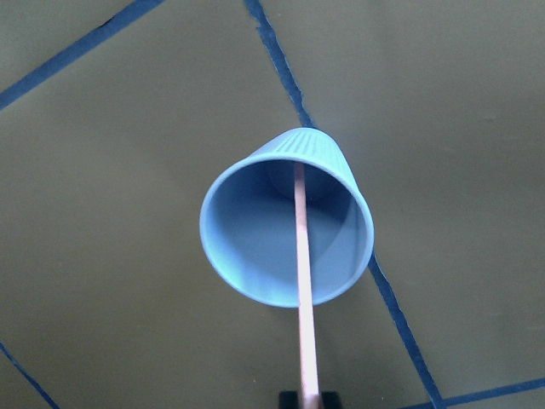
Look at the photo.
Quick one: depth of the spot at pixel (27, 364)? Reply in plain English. The range from the camera to the spot at pixel (27, 364) is 42.3 centimeters.
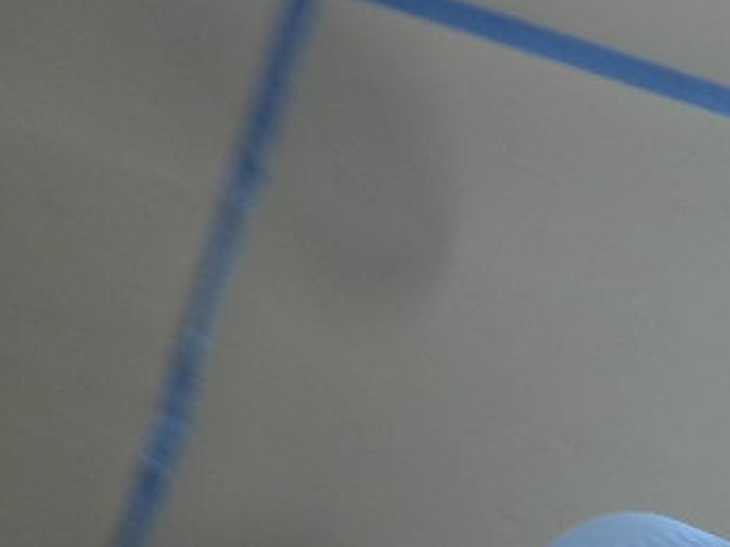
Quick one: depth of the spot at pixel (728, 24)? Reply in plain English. The range from the camera to the spot at pixel (728, 24) is 33.8 centimeters.
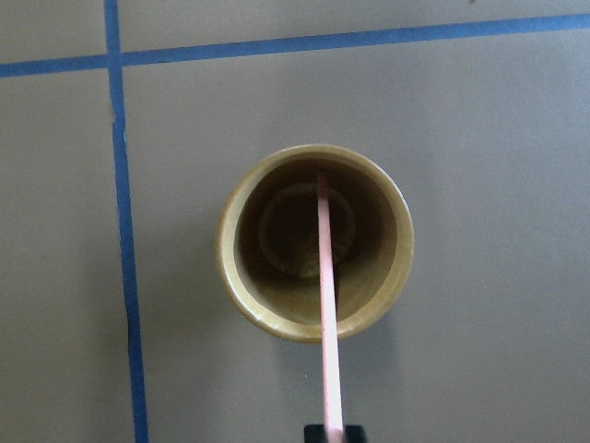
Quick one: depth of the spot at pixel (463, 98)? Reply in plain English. The range from the camera to the spot at pixel (463, 98) is 30.6 centimeters.
